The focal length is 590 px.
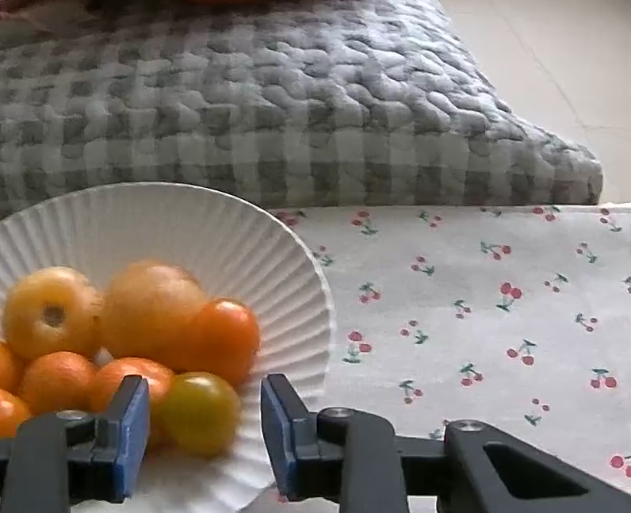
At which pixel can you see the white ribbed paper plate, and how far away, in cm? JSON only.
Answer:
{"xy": [286, 253], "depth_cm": 26.6}

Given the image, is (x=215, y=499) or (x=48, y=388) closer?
(x=215, y=499)

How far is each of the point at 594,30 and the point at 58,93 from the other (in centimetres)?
158.7

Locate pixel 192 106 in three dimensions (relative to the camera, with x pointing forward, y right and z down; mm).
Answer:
(345, -73, -91)

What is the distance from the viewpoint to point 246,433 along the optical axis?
21.2cm

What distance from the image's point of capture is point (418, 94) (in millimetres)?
347

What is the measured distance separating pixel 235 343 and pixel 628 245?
24.5 centimetres

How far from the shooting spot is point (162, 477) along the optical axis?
0.677ft

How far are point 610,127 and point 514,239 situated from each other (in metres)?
0.99

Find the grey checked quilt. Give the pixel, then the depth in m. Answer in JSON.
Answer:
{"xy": [167, 110], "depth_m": 0.343}

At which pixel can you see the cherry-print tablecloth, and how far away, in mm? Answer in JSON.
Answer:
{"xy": [564, 316], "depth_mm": 290}

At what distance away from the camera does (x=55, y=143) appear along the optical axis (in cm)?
34.2

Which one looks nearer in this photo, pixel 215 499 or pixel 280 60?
pixel 215 499

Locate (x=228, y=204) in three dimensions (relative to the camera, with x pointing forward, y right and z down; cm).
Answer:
(29.2, -4.3, -2.6)

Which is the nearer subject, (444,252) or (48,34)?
(444,252)

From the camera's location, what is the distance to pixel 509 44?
141.3 cm

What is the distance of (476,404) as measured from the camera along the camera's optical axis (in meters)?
0.26

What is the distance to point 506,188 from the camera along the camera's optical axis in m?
0.35

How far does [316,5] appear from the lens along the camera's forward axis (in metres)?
0.43

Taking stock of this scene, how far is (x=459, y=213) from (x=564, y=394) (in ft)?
0.41
